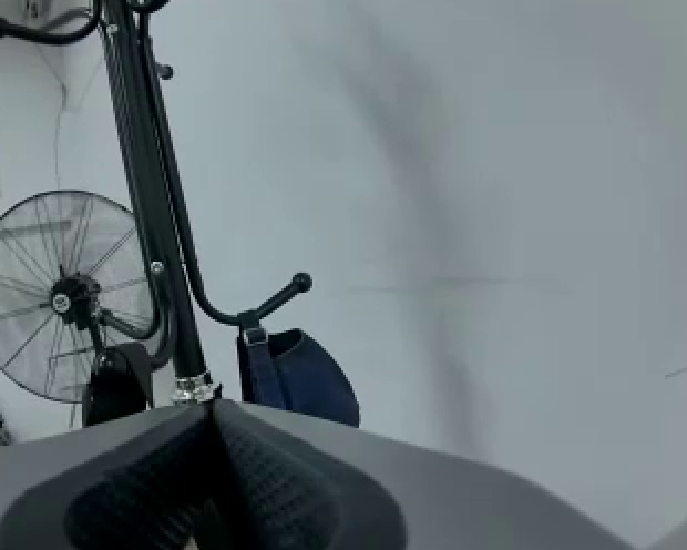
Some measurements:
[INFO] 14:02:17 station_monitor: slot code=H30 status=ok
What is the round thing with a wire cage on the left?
It is an electric fan.
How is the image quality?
Dim, soft and slightly blurry
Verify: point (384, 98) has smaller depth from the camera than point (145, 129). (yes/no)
no
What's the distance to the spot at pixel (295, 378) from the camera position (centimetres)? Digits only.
32.1
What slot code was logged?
H30
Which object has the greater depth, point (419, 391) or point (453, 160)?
point (419, 391)
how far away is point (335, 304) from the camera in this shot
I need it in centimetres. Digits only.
73.7
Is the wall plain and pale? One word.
Yes
